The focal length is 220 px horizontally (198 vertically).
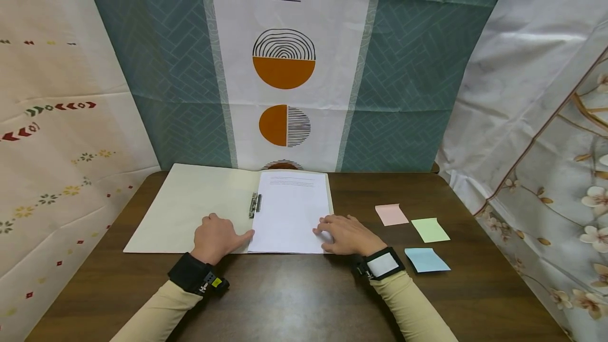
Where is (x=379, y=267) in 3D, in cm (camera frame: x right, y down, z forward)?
(13.7, 20.2, 42.5)

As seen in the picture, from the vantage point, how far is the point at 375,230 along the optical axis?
2.009ft

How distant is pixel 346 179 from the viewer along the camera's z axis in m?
0.766

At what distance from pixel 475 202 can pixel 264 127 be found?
2.217 feet

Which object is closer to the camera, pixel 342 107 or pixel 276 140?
pixel 342 107

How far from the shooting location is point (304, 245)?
55.4 centimetres

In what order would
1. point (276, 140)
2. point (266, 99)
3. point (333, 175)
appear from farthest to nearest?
point (333, 175), point (276, 140), point (266, 99)

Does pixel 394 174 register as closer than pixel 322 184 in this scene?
No

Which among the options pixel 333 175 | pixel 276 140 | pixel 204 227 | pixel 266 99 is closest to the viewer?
pixel 204 227

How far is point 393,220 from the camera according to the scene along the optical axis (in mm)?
635

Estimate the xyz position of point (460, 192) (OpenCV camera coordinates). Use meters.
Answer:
(0.494, 0.074, 0.722)

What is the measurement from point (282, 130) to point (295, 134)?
0.131 ft

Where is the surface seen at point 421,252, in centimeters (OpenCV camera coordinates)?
(28.2, 22.2, 55.2)

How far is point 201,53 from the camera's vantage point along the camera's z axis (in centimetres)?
52.1

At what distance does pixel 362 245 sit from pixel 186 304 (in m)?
0.341

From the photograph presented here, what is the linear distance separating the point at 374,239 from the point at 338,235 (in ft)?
0.259

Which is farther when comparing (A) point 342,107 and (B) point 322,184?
(B) point 322,184

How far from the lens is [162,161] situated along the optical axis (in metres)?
0.736

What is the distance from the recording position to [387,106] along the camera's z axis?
2.091 feet

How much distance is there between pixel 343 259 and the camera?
539 millimetres

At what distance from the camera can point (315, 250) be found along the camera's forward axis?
0.549 m

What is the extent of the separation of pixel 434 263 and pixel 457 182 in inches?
14.02

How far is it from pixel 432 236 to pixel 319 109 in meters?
0.492
